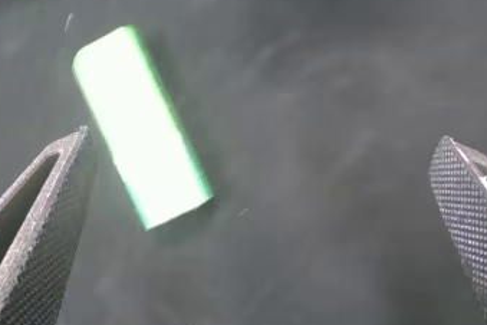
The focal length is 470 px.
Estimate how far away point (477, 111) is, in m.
0.193
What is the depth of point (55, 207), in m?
0.102
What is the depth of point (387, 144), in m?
0.197
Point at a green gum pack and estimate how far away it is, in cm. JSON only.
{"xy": [142, 127], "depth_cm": 19.5}
